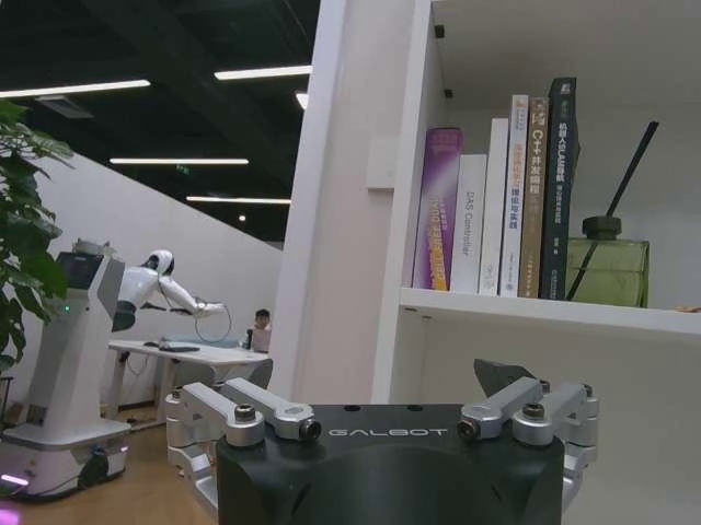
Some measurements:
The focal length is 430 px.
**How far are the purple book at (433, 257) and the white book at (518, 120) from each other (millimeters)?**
180 millimeters.

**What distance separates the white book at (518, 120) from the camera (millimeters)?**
478 millimeters.

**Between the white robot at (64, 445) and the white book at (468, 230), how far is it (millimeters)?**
2408 millimeters.

